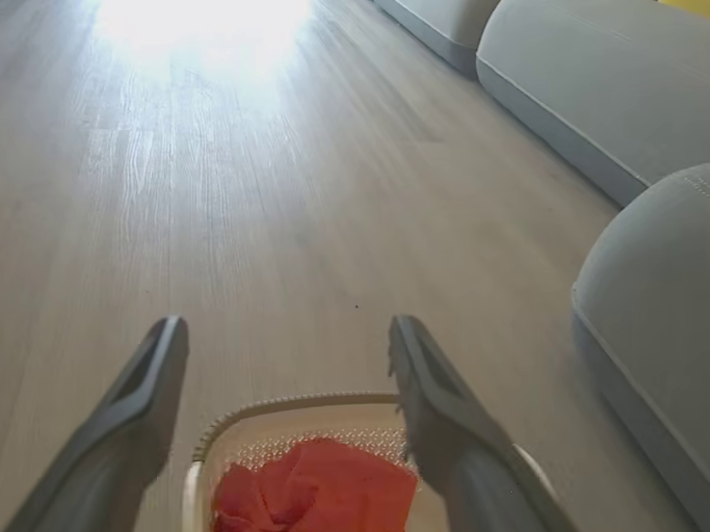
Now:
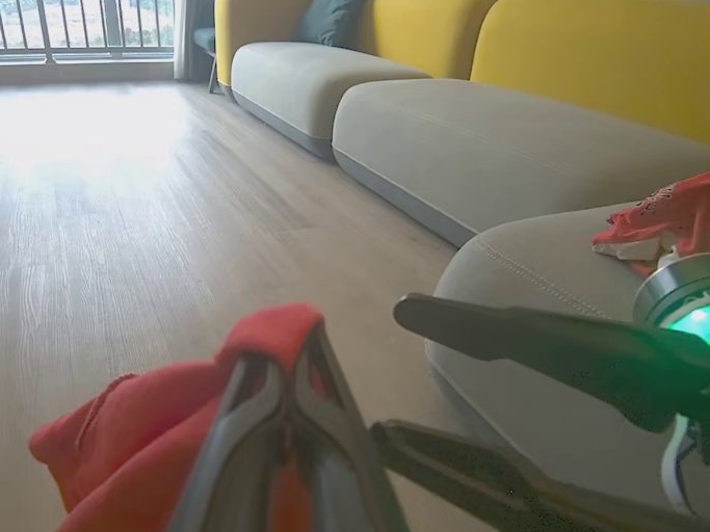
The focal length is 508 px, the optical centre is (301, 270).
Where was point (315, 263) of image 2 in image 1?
[438, 181]
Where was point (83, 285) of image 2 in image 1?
[189, 158]
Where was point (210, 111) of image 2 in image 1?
[339, 3]
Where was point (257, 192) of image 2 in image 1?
[380, 95]
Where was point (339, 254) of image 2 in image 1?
[466, 176]
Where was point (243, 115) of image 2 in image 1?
[375, 12]
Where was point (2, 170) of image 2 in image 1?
[120, 31]
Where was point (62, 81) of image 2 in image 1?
out of view
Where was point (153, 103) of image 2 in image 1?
out of view
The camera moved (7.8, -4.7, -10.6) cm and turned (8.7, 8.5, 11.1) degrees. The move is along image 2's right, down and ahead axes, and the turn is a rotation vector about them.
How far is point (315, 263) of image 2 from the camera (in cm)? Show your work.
Same point in image 1: (438, 181)
Lens distortion: small
With the camera's turn undone = (438, 181) rotated by (-8.7, -8.5, -11.1) degrees = (347, 244)
Shift in x = 347 − 315 = 32 px
Pixels from centre = 347 − 301 = 46 px
Depth = (focal length × move right − pixels from centre × move ahead) ÷ shift = (508 × 7.8 − 46 × (-10.6)) ÷ 32 = (3962.4 − (-487.6)) ÷ 32 = 4450 ÷ 32 = 139.1 cm
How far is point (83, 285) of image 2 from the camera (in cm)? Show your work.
Same point in image 1: (189, 158)
Lens distortion: small
With the camera's turn undone = (189, 158) rotated by (-8.7, -8.5, -11.1) degrees = (97, 265)
Shift in y = 265 − 285 = -20 px
Pixels from centre = 265 − 270 = -5 px
Depth = (focal length × move down − pixels from centre × move ahead) ÷ shift = (508 × (-4.7) − (-5) × (-10.6)) ÷ (-20) = (-2387.6 − 53) ÷ (-20) = -2440.6 ÷ (-20) = 122.0 cm
